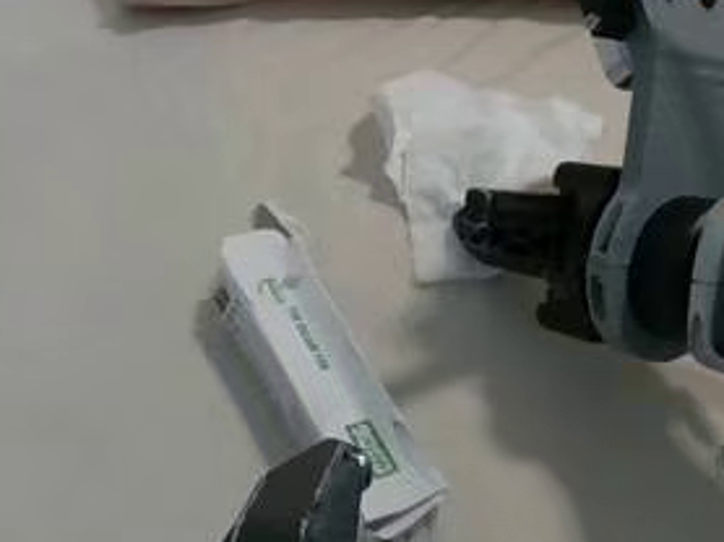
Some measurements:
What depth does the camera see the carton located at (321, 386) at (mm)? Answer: about 371 mm
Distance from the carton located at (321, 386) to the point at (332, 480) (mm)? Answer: about 274 mm
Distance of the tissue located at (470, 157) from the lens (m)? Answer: about 0.493 m
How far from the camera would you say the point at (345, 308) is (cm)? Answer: about 43.0 cm
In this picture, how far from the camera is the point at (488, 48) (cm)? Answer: about 56.8 cm
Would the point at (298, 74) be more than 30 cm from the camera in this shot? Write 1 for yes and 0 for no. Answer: 1
